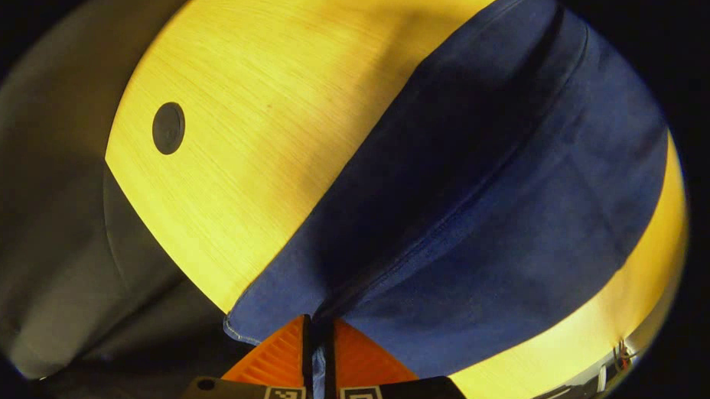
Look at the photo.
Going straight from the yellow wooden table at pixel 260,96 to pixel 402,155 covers nine centimetres.
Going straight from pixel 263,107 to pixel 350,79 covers six centimetres.
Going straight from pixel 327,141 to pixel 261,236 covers nine centimetres.
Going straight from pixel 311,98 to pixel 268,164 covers five centimetres.
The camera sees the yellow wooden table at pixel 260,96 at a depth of thirteen centimetres.
